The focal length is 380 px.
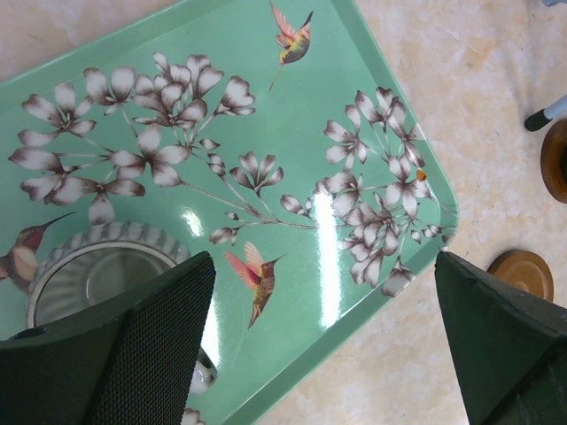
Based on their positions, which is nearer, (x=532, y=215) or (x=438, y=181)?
(x=438, y=181)

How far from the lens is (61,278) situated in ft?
0.78

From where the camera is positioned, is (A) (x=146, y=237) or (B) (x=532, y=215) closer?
(A) (x=146, y=237)

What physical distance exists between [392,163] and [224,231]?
174mm

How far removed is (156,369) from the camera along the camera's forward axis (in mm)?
102

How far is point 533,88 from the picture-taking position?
0.43 m

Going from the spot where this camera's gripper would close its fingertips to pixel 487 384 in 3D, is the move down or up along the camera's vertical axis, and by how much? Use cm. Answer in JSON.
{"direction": "down", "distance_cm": 2.7}

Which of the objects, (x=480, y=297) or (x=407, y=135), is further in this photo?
(x=407, y=135)

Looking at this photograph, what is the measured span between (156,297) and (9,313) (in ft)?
0.78

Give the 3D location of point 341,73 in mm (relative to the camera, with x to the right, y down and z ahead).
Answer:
(54, -128, 350)

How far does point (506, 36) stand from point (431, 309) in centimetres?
32.5

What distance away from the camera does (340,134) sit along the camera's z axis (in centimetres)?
35.1

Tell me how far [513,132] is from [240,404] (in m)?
0.41

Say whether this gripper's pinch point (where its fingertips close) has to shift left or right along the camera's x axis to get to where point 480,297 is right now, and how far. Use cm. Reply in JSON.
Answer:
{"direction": "right", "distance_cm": 3.8}

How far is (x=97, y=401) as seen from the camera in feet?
0.25

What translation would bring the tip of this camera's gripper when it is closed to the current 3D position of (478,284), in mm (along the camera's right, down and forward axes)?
(39, 1, -47)

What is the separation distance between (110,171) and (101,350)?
0.24 m

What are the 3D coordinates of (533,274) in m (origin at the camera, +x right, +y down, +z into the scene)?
(0.297, 0.073, 0.423)

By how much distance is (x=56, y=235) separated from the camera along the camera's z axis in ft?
0.94

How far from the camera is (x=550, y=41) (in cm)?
43.9

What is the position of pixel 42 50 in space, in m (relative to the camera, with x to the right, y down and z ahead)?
(-0.167, -0.114, 0.285)

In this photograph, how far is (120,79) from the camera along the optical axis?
0.30 m

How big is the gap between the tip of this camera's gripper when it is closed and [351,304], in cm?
22.7

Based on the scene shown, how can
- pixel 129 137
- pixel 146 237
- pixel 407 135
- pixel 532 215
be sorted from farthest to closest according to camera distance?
pixel 532 215
pixel 407 135
pixel 129 137
pixel 146 237

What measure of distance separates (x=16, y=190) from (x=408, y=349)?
364 mm

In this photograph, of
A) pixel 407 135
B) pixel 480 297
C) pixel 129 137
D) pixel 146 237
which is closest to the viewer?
pixel 480 297

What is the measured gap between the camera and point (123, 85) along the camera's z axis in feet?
0.97
